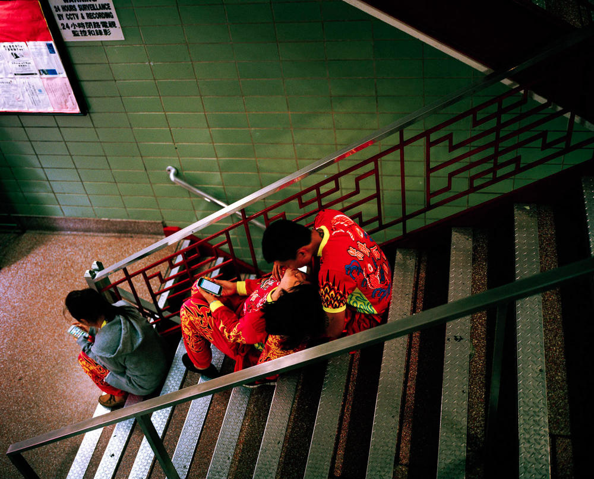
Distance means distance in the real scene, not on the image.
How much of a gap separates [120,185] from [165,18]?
1.80 meters

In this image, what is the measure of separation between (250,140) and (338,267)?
2170 mm

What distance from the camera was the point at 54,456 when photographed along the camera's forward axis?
3.73 m

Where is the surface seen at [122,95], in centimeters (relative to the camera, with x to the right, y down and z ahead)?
(-156, -128, 439)

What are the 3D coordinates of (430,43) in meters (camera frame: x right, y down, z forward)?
(0.93, -1.37, 3.43)

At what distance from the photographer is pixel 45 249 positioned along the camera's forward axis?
548 centimetres

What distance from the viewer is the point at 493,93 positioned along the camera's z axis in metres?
3.65

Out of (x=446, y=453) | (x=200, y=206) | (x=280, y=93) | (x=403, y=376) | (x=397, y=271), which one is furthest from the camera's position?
(x=200, y=206)

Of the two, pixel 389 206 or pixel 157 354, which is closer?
pixel 157 354

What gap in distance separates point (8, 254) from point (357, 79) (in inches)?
168

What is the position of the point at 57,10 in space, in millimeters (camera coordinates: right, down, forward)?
(-1996, -1910, 4105)

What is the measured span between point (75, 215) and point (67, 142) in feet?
3.13

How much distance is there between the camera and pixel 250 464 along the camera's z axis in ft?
9.46

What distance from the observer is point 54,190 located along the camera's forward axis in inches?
207

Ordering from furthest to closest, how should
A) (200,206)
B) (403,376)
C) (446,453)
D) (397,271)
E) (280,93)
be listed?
(200,206) > (280,93) > (397,271) > (403,376) > (446,453)

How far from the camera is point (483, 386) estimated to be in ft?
8.16

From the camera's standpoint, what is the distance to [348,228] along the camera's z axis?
273 cm

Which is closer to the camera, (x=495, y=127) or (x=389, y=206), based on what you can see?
(x=495, y=127)

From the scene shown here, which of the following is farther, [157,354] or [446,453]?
[157,354]

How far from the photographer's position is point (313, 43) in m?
3.75

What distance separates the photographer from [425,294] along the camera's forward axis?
3203mm

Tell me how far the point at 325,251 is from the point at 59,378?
2.99 metres

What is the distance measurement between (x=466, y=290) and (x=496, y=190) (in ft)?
5.12
